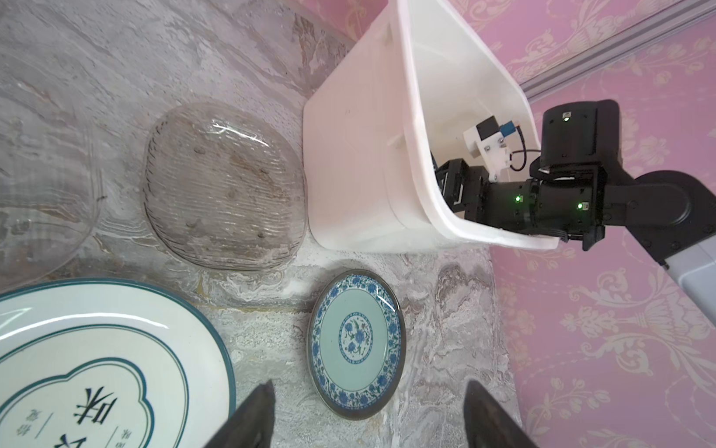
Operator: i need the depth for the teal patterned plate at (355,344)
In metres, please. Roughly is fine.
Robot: 0.35
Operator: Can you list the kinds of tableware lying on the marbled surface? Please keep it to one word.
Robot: Plates
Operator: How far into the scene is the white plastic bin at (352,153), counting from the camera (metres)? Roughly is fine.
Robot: 0.28
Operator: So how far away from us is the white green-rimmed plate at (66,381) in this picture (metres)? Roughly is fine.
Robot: 0.19
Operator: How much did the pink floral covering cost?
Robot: I can't tell its price from a photo.
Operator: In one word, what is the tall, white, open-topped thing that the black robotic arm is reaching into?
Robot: Bin
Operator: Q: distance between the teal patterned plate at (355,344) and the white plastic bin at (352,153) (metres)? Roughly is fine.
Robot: 0.21
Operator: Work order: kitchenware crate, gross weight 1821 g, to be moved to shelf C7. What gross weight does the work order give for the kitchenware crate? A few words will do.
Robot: 1821 g
